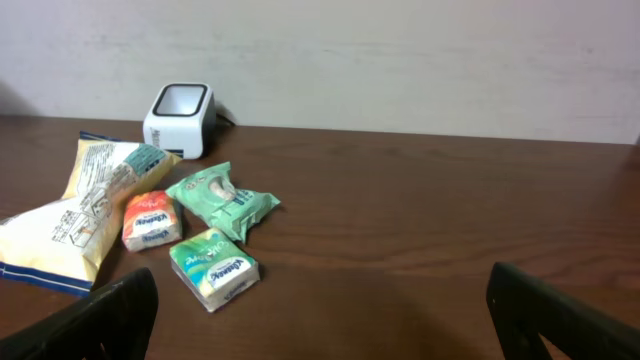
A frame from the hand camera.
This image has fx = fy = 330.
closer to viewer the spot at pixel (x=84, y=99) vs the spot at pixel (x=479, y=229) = The spot at pixel (x=479, y=229).
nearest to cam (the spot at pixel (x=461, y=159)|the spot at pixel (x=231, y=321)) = The spot at pixel (x=231, y=321).
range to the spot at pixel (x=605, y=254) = 13.4 in.
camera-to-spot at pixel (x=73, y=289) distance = 10.9 in.
